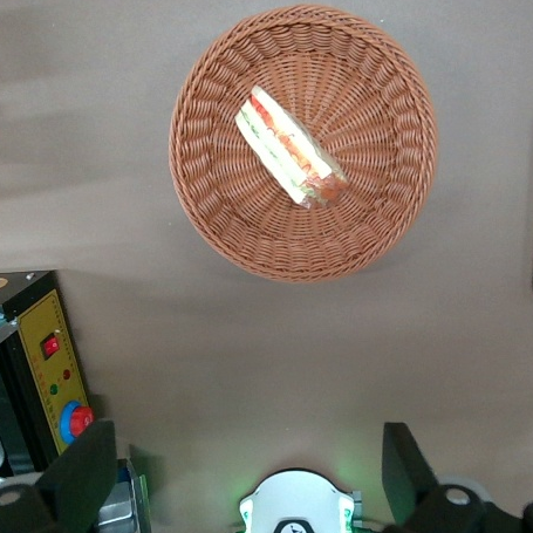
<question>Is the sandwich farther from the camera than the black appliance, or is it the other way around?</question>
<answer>the black appliance</answer>
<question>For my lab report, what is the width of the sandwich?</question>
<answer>54 millimetres</answer>
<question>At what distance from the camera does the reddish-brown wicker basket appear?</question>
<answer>551 millimetres</answer>
